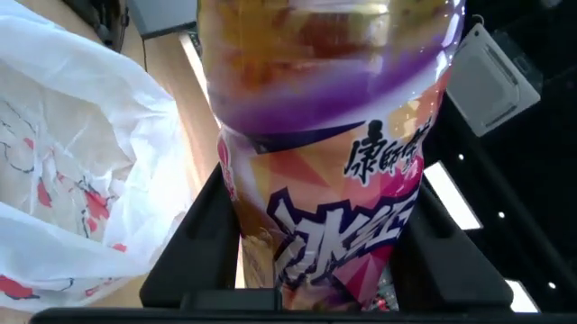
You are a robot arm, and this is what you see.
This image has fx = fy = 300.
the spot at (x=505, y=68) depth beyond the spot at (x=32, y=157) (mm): 2283
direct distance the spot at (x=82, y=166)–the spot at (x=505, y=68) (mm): 3204
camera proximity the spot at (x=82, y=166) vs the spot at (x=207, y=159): spot at (x=82, y=166)
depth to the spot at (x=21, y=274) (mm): 187
